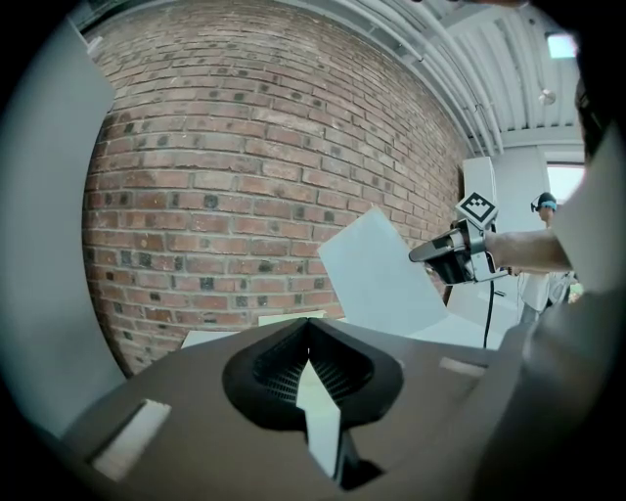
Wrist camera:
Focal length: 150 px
In this image, is the spot at pixel x=424, y=196 over 40 centimeters away from the camera? True or false? -> True
Between the spot at pixel x=330, y=294 and the spot at pixel x=327, y=165, which is at greater depth? -> The spot at pixel x=330, y=294
What's the depth to the spot at pixel x=407, y=148? [centimeters] -> 61.4 centimeters
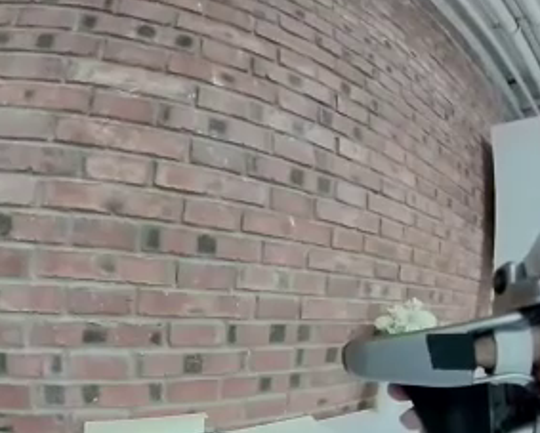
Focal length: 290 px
In this image, is the spot at pixel x=119, y=334 over 80 centimeters away from the camera? True or false? -> False
Between the spot at pixel x=294, y=355 and the folder located at x=147, y=432, which is at greater depth? -> The spot at pixel x=294, y=355
What's the depth to the spot at pixel x=132, y=126? [centimeters] -> 50.0 centimeters
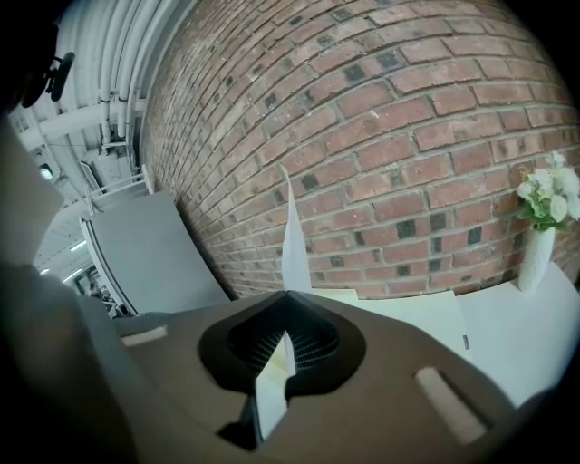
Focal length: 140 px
In this image, is the spot at pixel x=244, y=149 over 50 centimeters away from the camera? True or false? -> False
Between the spot at pixel x=295, y=157 and the spot at pixel x=173, y=234, which is at greater depth? -> The spot at pixel x=173, y=234
What's the depth to the spot at pixel x=394, y=275? [centimeters] -> 31.0 centimeters
